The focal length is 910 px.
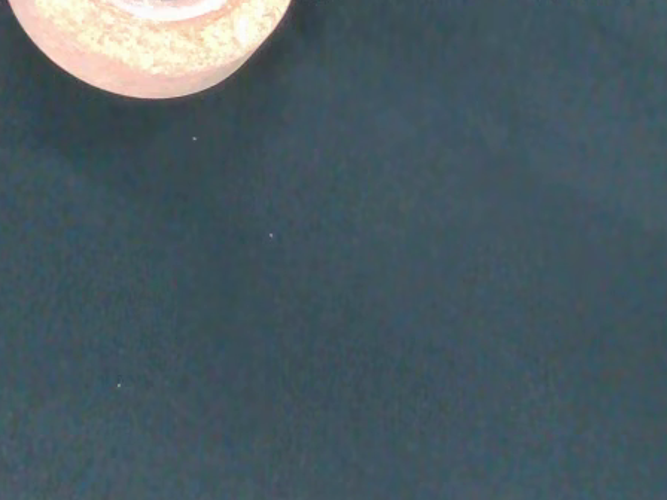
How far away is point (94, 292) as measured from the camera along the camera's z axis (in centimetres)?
25.8

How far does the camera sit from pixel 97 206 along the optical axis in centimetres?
26.0

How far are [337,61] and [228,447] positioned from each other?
12.3 cm

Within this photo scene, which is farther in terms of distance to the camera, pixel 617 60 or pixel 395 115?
pixel 617 60

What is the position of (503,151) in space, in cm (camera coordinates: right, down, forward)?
(5.8, -3.4, 30.6)

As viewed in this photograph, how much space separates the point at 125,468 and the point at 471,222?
0.131 metres

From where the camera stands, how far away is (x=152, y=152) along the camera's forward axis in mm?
266

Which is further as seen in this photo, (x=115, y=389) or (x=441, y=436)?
(x=441, y=436)

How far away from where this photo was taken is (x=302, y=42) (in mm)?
284

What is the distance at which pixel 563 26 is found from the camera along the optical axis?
0.318 m

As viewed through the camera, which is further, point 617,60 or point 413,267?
point 617,60

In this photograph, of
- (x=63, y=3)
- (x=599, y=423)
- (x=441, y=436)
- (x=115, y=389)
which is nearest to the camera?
(x=63, y=3)

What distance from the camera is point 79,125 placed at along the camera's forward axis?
0.852 ft

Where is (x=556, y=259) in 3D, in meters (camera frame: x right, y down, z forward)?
(0.077, 0.003, 0.310)

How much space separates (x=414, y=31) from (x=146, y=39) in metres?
0.097

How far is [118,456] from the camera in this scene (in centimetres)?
25.7

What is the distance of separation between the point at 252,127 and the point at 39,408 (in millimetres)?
100

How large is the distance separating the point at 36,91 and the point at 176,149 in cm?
4.1

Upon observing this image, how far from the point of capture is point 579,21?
0.321 m

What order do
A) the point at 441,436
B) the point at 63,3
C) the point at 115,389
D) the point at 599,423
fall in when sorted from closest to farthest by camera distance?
the point at 63,3
the point at 115,389
the point at 441,436
the point at 599,423

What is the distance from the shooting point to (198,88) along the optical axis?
0.266 meters

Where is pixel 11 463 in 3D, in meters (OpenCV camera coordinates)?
(-0.085, 0.056, 0.248)

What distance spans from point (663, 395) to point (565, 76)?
0.118 metres
